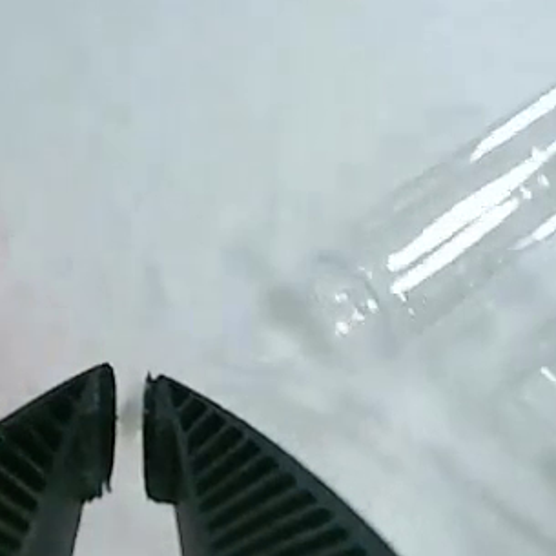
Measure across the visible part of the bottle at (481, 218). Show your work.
True size ≈ 3.5 cm
Opposite edges: (443, 161), (510, 261)
Apparent size = √((510 - 443)² + (261 - 161)²) = 120 px
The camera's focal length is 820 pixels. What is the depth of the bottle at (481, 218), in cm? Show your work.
Depth = focal length × true size / apparent size = 820 × 3.5 / 120 = 23.9 cm
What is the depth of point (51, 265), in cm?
22.8
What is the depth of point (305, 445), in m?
0.207
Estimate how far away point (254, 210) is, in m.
0.236
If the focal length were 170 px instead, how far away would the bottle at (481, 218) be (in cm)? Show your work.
Depth = focal length × true size / apparent size = 170 × 3.5 / 120 = 5.0 cm
